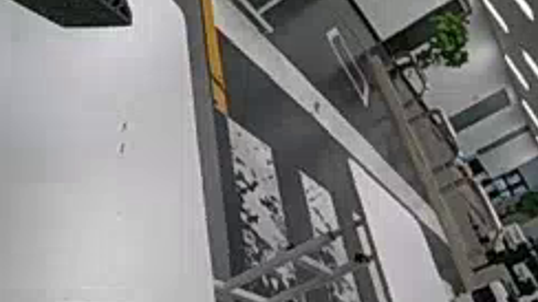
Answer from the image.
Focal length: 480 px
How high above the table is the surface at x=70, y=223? Relative to the table, the height of the surface at x=70, y=223 is 0.0cm.
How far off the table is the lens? The lens's height over the table is 36.6cm.
